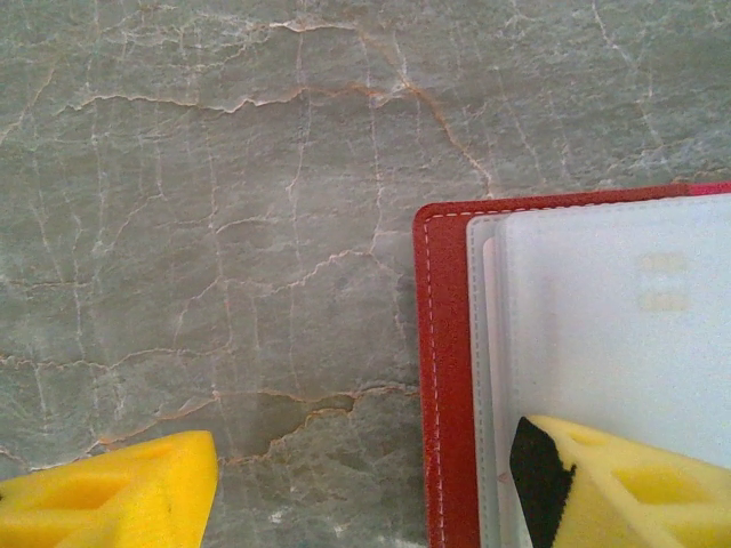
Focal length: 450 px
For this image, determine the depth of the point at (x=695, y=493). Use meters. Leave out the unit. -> 0.062
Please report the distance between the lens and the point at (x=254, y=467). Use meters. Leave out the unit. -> 0.116
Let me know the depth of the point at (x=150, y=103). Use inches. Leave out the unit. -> 5.0
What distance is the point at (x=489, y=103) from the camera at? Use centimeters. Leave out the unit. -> 10.9
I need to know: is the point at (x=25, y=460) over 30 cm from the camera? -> no
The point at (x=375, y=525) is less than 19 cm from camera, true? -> yes
